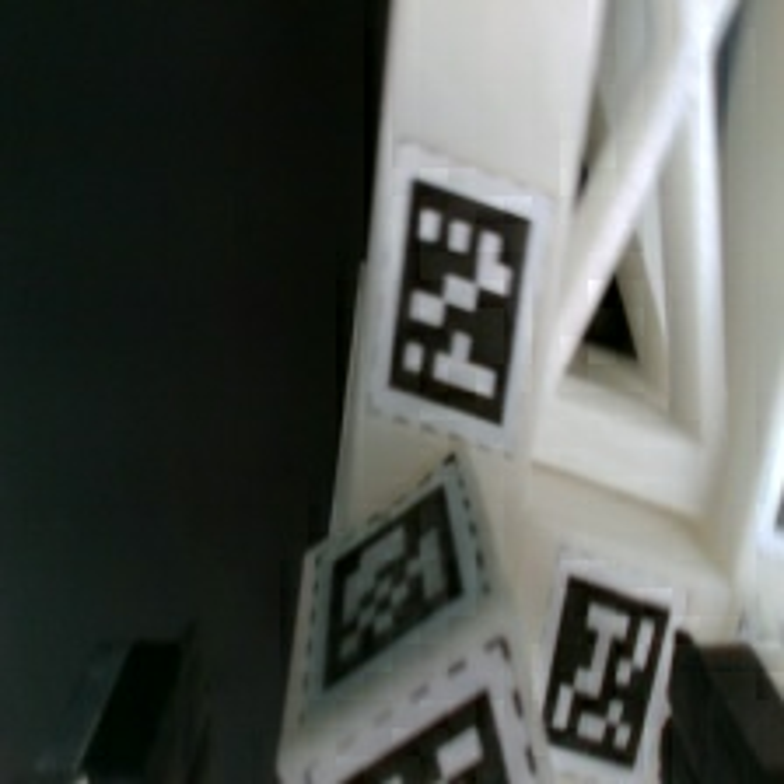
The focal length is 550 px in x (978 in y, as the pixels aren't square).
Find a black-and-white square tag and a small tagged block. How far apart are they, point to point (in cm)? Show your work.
Black-and-white square tag: at (460, 246), depth ≈ 8.7 cm
Small tagged block: at (411, 656), depth ≈ 6.8 cm
Offset in the image plane ≈ 3.2 cm
Depth offset = 8.7 - 6.8 = 1.9 cm
Distance = √(offset in the image plane² + depth offset²) = √(3.2² + 1.9²) = 3.7 cm
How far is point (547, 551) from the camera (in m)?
0.098
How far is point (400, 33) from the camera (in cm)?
8.2
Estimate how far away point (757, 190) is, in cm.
9.5
